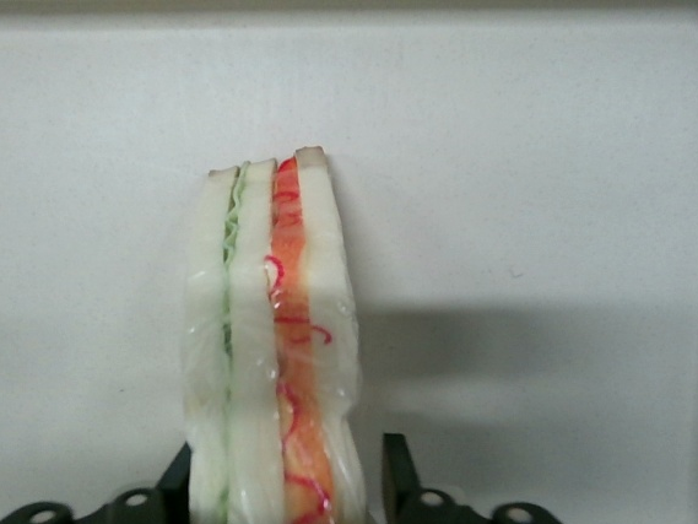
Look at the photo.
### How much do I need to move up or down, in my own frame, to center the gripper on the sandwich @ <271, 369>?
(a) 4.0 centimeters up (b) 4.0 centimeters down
a

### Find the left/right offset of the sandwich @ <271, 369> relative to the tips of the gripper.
0.5 centimeters left.

